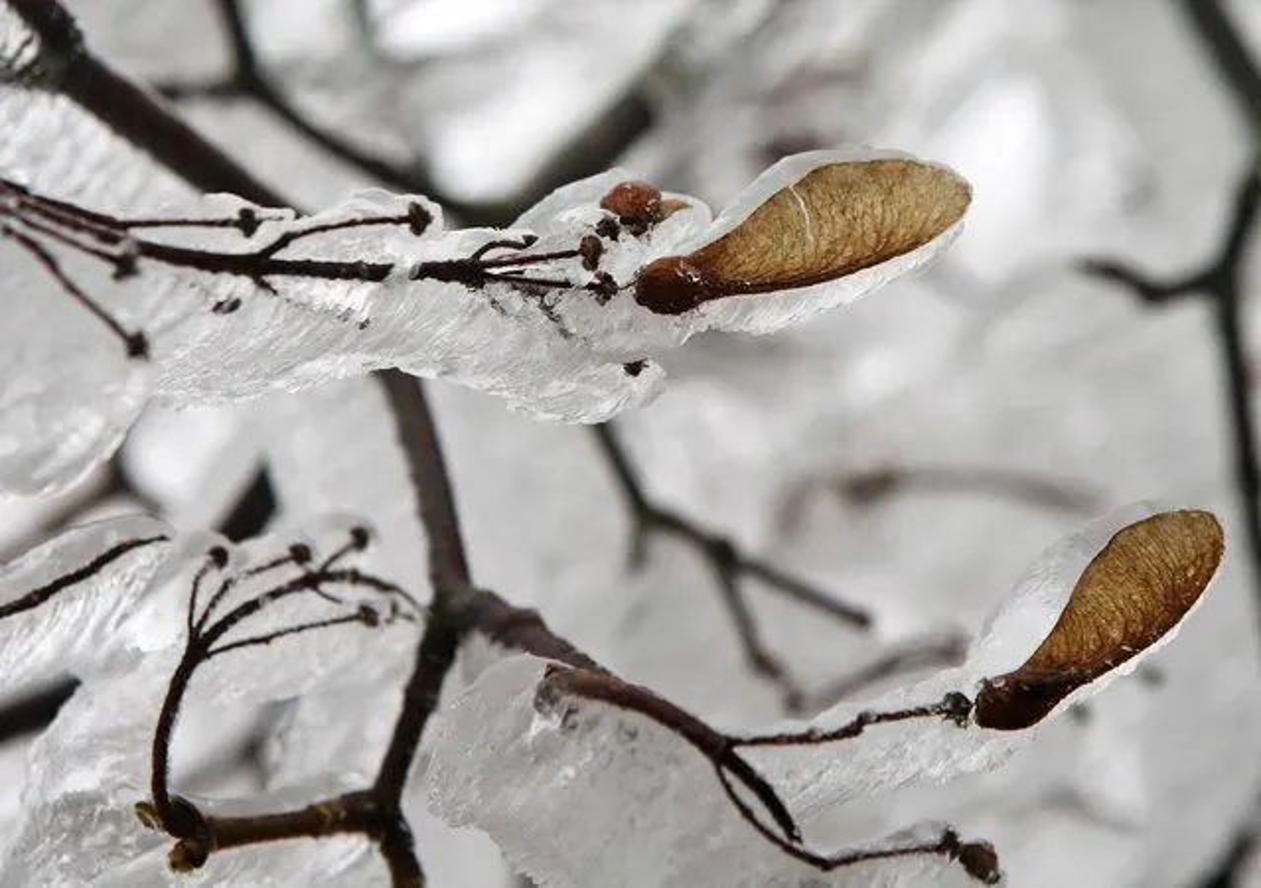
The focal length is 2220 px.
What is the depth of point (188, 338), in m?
0.191
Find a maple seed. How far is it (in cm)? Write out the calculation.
Position in the image: (812, 233)
Opposite edges: (638, 296), (965, 182)
Apparent size = sqrt((965 - 638)^2 + (296 - 182)^2) = 346 px
True size ≈ 3.1 cm
Depth = focal length * true size / apparent size = 2220 * 3.1 / 346 = 19.9 cm
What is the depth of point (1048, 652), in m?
0.197
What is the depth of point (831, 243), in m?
0.197
